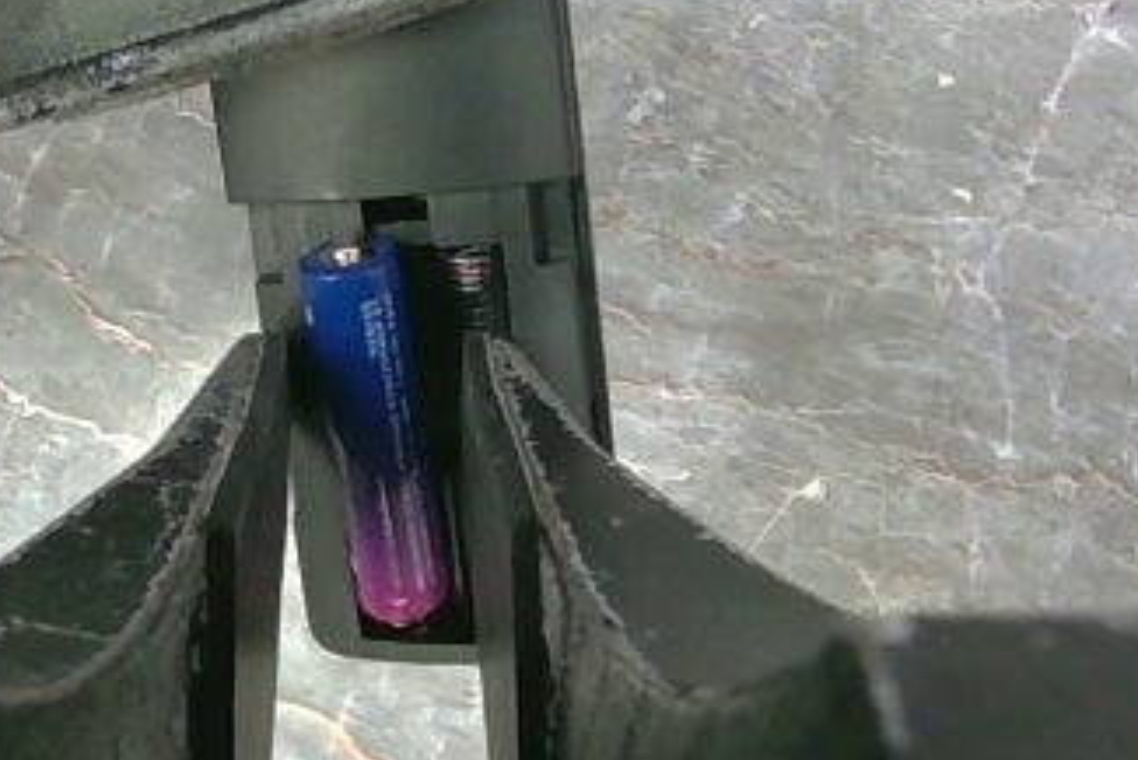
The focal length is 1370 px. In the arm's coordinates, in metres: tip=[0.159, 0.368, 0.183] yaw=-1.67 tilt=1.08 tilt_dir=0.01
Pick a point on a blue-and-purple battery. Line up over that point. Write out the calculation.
Blue-and-purple battery: pixel (348, 281)
Spot straight below the gripper: (372, 372)
Error right in the picture: about -0.001 m
Error up in the picture: about 0.009 m
Picture right, in the arm's axes = (cos(yaw), sin(yaw)) = (cos(-1.67), sin(-1.67)) = (-0.099, -0.995)
Picture up, in the arm's axes = (-sin(yaw), cos(yaw)) = (0.995, -0.099)
Move = error right * picture right + error up * picture up = -0.001 * (-0.099, -0.995) + 0.009 * (0.995, -0.099) = (0.009, 0.000) m
Target = tip + move = (0.159, 0.368) + (0.009, 0.000) = (0.168, 0.368) m
Length of the move = sqrt(0.009^2 + 0.000^2) = 0.009 m
Lined up already (within 0.02 m)? 0.009 < 0.02, so yes
